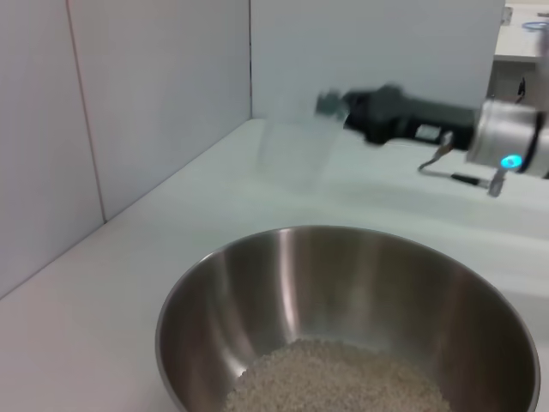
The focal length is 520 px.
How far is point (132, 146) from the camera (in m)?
0.613
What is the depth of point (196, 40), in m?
0.697
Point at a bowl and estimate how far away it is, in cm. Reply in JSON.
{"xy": [283, 275], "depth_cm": 41.5}
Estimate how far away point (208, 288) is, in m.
0.370
